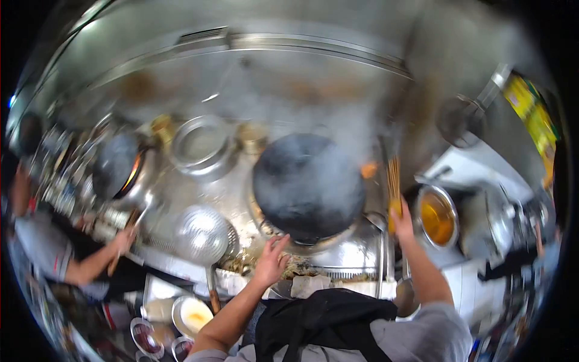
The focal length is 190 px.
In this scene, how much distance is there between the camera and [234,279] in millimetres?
641

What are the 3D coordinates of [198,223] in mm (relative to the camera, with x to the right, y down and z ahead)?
(-380, 175, 738)

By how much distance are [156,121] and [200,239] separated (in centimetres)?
83.9

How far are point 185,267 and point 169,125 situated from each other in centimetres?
79.9

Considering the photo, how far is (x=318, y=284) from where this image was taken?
62.3cm

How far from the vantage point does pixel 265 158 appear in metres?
0.704

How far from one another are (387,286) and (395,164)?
0.535 m

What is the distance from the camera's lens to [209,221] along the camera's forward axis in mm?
746

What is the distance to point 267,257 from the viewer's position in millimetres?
474

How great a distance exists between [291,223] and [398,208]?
0.378 m

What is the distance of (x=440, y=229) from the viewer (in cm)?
61.5

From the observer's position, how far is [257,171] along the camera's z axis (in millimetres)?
651

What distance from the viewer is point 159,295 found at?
1.937 feet

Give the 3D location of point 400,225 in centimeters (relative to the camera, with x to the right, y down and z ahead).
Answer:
(36.2, 13.2, 49.2)

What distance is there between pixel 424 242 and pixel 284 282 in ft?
1.931

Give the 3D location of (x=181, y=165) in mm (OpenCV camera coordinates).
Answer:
(-553, -93, 868)

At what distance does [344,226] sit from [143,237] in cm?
97.4

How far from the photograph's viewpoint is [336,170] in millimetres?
635
